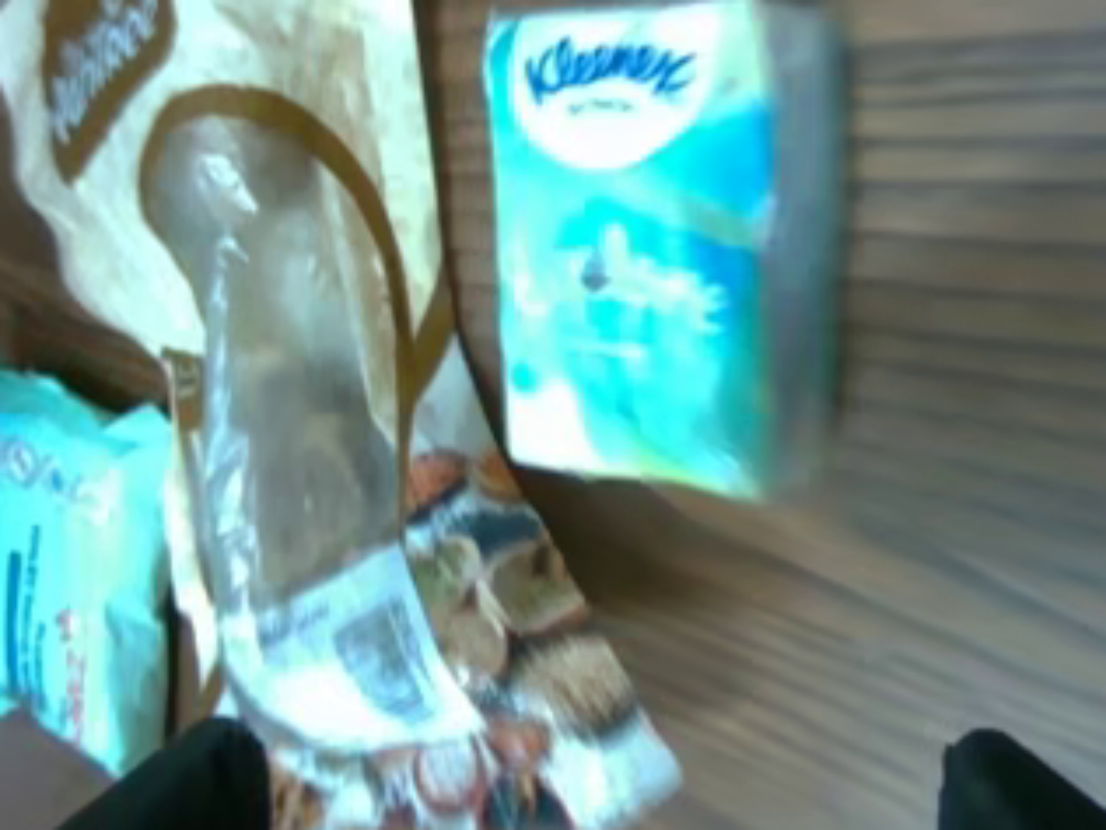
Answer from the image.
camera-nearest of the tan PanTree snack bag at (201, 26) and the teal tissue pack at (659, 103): The teal tissue pack
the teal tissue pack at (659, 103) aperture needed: 54 mm
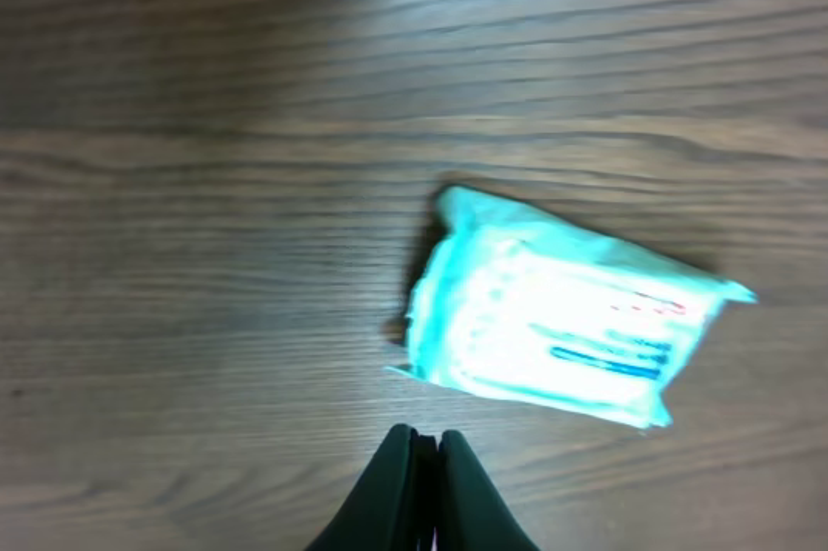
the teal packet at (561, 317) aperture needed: 70 mm
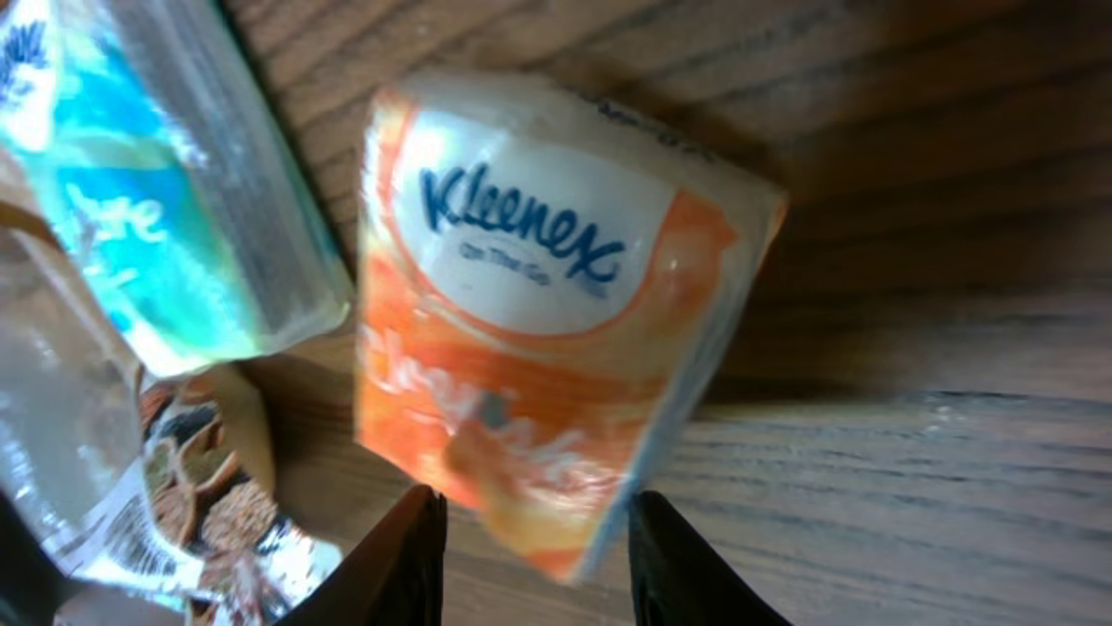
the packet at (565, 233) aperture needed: 52 mm
